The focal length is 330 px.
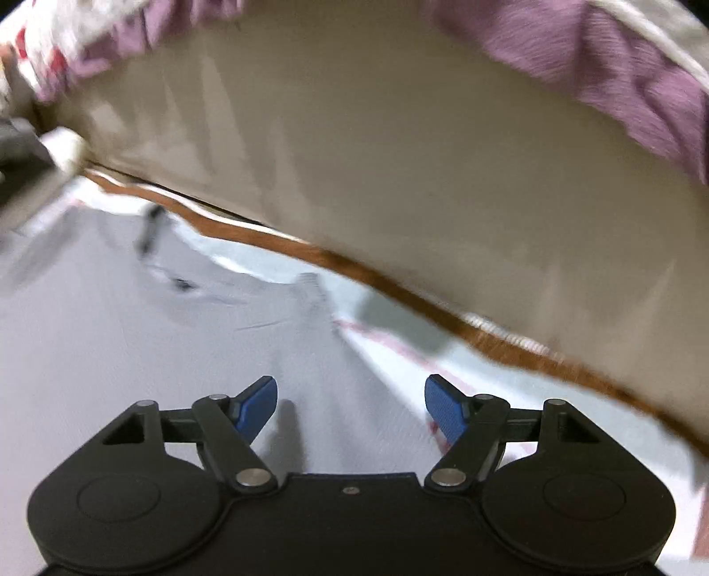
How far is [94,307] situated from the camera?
0.788 feet

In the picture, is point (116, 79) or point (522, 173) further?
point (116, 79)

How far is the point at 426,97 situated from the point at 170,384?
0.800 feet

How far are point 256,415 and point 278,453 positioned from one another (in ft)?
0.262

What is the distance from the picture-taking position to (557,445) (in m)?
0.061

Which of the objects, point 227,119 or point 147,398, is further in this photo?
point 227,119

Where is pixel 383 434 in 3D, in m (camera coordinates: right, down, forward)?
(0.019, 0.077, 0.183)

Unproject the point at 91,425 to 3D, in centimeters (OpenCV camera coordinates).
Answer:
(-18.8, 8.8, 17.1)

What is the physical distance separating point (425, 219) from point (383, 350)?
0.308ft

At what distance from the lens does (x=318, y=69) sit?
17.2cm

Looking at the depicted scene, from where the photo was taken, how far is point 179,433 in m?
0.084

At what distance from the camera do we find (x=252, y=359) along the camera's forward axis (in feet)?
0.703

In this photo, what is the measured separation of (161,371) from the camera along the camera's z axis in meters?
0.205

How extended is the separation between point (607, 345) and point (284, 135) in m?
0.292

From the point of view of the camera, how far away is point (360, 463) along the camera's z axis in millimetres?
172

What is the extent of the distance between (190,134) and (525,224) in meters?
0.309

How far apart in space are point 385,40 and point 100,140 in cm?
51.4

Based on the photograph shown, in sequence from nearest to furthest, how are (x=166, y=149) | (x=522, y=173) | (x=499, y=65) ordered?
1. (x=499, y=65)
2. (x=522, y=173)
3. (x=166, y=149)

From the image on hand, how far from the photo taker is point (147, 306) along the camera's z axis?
0.242 m

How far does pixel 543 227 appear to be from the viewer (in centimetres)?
17.1

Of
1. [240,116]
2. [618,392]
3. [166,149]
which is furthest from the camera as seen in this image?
[166,149]

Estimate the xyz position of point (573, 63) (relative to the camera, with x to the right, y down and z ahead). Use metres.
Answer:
(0.094, -0.102, 0.086)

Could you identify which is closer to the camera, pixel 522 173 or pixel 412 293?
pixel 522 173
